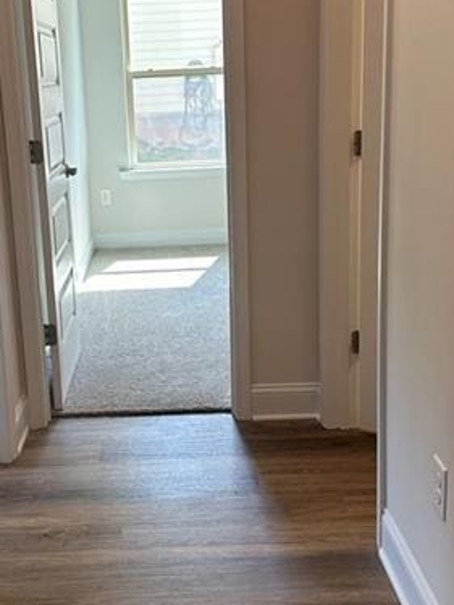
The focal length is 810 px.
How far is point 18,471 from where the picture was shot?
9.12ft

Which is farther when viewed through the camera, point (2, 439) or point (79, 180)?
point (79, 180)

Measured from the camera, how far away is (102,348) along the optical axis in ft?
12.9

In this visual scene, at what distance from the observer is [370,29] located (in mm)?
2655

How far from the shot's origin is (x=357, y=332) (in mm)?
2971

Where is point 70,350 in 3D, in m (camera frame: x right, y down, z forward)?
(-0.69, 0.21, 3.53)

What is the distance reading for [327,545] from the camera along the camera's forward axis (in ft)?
7.74

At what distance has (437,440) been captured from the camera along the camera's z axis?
182 centimetres

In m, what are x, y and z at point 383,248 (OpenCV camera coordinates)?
(0.40, -0.14, 2.10)

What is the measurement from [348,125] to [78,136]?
10.6ft

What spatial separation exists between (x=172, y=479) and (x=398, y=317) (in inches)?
42.0

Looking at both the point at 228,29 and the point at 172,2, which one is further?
the point at 172,2

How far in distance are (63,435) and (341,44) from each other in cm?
173

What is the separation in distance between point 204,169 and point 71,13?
1.51 meters

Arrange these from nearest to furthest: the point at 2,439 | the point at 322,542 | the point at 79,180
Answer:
the point at 322,542 < the point at 2,439 < the point at 79,180

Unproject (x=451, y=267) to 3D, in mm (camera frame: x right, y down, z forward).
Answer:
(447, -71, 1649)

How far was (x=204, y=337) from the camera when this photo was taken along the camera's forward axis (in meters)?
4.04

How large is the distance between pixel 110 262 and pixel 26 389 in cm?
283

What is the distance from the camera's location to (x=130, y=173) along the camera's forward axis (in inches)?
243

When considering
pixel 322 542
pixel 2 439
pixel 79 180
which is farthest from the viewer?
pixel 79 180

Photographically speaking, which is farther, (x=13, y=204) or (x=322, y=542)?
(x=13, y=204)

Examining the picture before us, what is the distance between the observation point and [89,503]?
2.58 metres

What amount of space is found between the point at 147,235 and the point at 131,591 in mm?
4329
